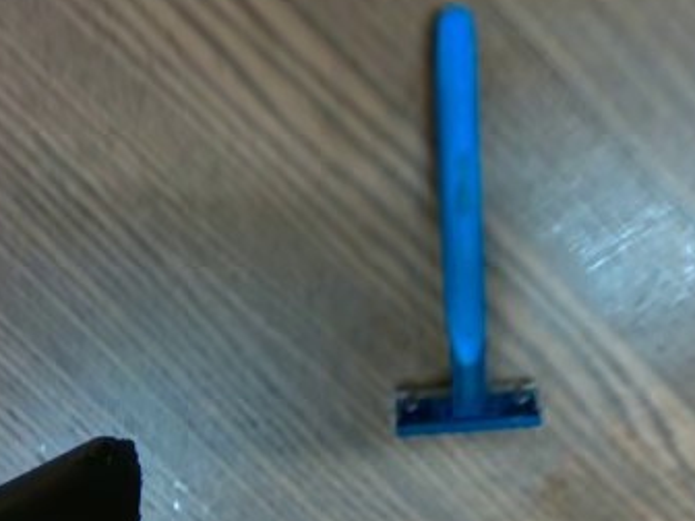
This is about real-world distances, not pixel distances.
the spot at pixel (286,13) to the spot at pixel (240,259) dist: 2.6in
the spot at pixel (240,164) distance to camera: 7.4in
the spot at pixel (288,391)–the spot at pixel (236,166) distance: 2.5in
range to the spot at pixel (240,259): 7.5in
